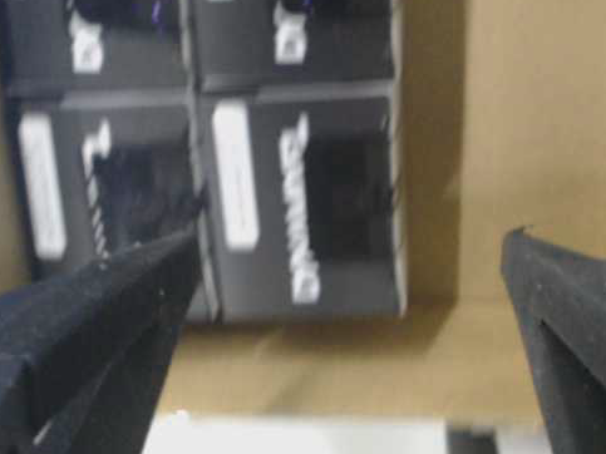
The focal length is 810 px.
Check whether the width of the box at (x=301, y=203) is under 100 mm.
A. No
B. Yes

B.

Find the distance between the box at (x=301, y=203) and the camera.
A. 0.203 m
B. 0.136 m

A.

